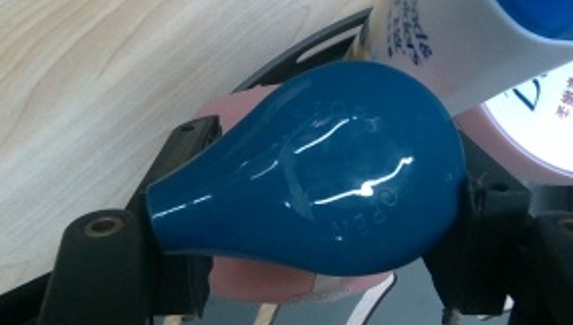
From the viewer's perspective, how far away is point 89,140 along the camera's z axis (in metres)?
0.215

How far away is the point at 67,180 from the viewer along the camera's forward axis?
0.212 m

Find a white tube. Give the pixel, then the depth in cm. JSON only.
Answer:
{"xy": [461, 25], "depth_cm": 9.2}

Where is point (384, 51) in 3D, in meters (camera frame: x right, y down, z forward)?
(0.030, -0.034, 0.132)

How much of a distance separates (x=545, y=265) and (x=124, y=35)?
21.5 centimetres

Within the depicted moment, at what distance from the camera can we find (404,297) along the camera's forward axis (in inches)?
8.61

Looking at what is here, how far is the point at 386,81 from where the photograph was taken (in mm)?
77

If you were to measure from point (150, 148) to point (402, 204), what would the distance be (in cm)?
16.9

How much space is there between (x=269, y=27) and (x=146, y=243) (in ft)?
0.591

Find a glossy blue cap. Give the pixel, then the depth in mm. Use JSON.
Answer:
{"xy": [319, 168], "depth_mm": 72}

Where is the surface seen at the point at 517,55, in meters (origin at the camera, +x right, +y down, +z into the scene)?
(0.046, -0.021, 0.087)

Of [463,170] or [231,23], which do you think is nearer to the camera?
[463,170]

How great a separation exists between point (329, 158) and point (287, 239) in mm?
15

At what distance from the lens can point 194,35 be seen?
0.743ft

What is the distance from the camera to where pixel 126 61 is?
22.2 centimetres

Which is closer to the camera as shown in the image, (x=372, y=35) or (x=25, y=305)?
(x=25, y=305)

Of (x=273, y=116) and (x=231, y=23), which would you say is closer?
(x=273, y=116)

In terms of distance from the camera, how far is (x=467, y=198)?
0.078 meters

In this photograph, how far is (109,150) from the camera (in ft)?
0.707
